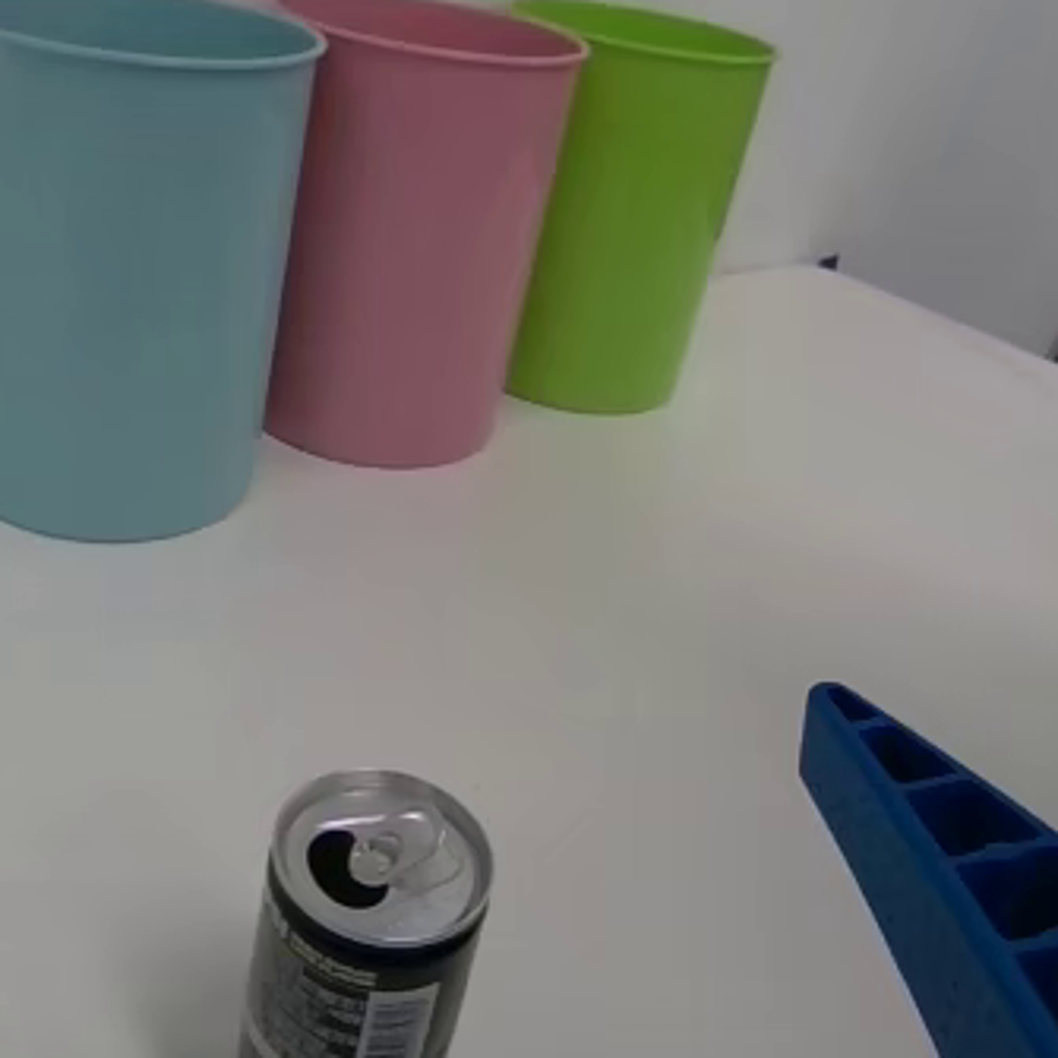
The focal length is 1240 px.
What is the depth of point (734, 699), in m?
0.528
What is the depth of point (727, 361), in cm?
87.2
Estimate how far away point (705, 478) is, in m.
0.708
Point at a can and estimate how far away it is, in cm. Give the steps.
Pixel: (358, 1002)
Edge pixels: (247, 978), (459, 1013)
Size in the image = sqrt((459 - 247)**2 + (1013 - 978)**2) = 215 px
Actual size ~ 5.1 cm
Distance from the camera = focal length * actual size / size in the image = 1240 * 5.1 / 215 = 29.4 cm
